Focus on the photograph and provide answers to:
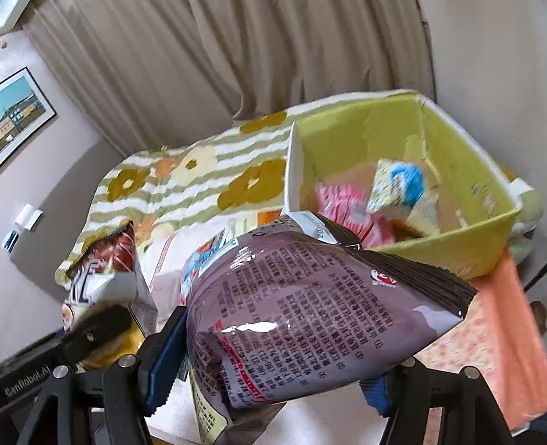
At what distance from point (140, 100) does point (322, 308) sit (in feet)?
5.534

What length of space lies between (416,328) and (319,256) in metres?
0.040

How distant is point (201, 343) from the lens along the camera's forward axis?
7.2 centimetres

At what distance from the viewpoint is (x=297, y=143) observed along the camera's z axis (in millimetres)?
375

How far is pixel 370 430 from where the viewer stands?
0.545ft

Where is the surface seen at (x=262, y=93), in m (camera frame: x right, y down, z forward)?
(-0.053, -0.723, 1.254)

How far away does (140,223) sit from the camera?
38.11 inches

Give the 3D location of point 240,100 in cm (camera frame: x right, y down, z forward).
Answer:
(-18.1, -69.8, 128.2)

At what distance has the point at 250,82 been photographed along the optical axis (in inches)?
47.79

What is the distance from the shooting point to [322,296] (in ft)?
0.227

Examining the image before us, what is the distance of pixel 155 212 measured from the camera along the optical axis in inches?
38.85

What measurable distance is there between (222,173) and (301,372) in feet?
3.149

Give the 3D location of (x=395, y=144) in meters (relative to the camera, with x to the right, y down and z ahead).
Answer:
(0.224, -0.146, 0.399)

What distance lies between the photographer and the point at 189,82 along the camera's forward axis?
3.925 ft

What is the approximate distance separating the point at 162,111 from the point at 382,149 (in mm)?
1402

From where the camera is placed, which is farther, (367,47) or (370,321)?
(367,47)

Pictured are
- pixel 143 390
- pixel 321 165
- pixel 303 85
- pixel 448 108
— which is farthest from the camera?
pixel 303 85

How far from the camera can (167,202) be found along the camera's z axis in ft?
3.289

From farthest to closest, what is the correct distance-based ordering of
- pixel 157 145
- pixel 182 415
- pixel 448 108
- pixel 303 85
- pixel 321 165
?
pixel 157 145 → pixel 303 85 → pixel 448 108 → pixel 321 165 → pixel 182 415

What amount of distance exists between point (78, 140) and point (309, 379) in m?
1.797

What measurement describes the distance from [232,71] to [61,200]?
3.791 feet

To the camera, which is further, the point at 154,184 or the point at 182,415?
the point at 154,184
